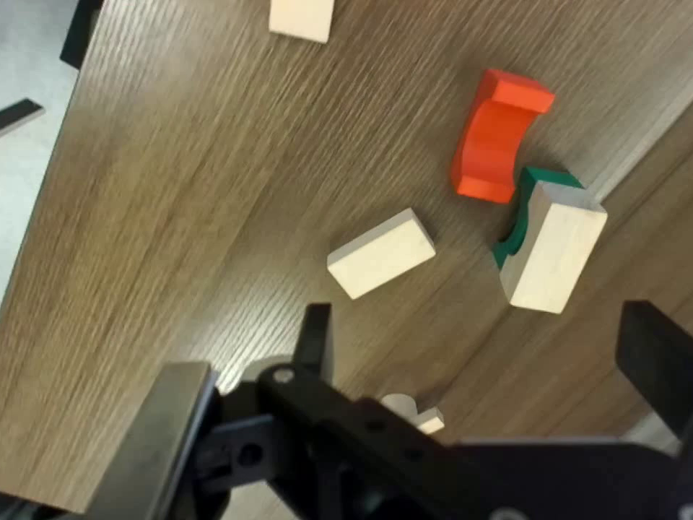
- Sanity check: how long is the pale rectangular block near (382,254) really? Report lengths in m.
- Approx. 0.062 m.
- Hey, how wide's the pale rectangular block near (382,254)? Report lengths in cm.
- Approx. 3.2 cm.
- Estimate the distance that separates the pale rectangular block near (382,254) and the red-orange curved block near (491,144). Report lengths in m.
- Approx. 0.088 m.
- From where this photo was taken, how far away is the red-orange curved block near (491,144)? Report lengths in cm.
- Approx. 28.4 cm.
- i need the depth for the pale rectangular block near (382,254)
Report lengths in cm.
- Approx. 31.2 cm.
